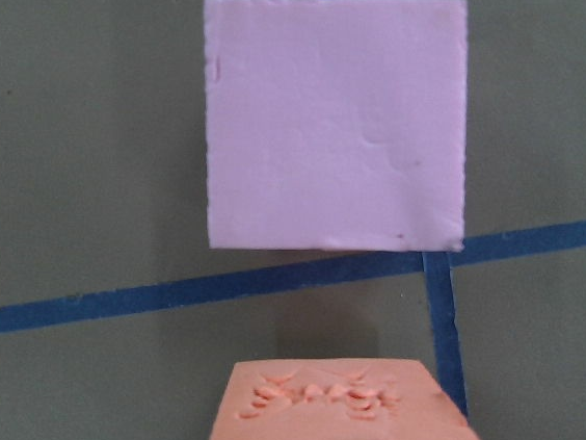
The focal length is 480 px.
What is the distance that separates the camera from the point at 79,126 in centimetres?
17.4

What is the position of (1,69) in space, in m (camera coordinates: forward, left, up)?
(0.173, 0.103, 0.053)

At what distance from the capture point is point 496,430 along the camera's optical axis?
0.589ft

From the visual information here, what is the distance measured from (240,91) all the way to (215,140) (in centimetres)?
1.3

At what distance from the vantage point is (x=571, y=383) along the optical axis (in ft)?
0.58

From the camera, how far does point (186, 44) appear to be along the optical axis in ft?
0.57

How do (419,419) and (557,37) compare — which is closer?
(419,419)

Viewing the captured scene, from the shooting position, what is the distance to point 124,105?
174 mm

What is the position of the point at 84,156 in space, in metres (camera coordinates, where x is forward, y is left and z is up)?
(0.175, 0.075, 0.023)

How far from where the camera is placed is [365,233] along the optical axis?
117 mm

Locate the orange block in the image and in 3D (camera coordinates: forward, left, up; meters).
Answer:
(342,428), at (0.111, -0.011, -0.048)

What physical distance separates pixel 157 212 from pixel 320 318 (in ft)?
0.23

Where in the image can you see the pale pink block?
(334, 121)

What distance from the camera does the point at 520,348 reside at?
0.583 feet

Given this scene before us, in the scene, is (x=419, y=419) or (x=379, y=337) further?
(x=379, y=337)

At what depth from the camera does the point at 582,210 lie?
17.5cm

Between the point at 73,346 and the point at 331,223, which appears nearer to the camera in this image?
the point at 331,223

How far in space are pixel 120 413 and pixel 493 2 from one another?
0.662ft
